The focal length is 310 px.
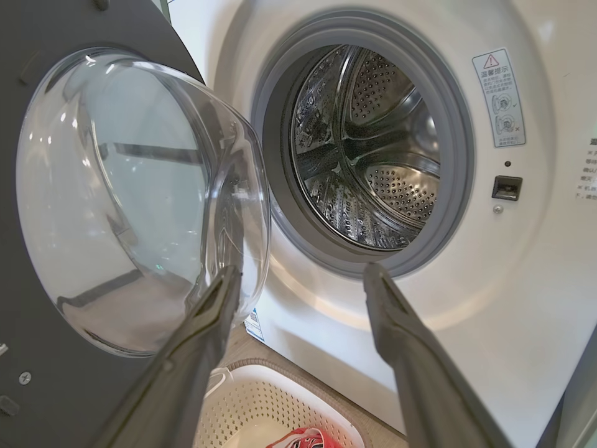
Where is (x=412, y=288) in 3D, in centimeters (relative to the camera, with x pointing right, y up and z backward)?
(15.3, -8.7, -41.0)

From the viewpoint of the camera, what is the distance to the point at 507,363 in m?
0.34

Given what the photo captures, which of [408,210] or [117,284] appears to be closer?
[117,284]

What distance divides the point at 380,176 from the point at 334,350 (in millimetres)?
427

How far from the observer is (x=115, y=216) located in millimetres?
232

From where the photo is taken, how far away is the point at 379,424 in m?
0.57

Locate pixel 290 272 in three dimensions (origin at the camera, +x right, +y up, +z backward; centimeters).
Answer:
(-1.6, -9.3, -57.2)

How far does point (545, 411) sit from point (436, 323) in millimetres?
145

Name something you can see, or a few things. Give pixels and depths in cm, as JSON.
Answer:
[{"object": "steel drum", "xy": [368, 156], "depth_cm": 75.6}, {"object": "basket", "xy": [263, 398], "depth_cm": 57.3}]

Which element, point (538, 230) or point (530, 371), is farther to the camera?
point (530, 371)

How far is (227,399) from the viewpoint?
1.802ft

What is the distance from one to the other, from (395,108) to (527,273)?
49.8 centimetres

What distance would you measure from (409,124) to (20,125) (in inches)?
26.54

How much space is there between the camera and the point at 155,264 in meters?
0.26

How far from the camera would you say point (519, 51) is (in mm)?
237

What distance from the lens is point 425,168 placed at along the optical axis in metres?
0.70

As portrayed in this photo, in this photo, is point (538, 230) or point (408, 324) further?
point (538, 230)

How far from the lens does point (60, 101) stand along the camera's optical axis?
0.684ft
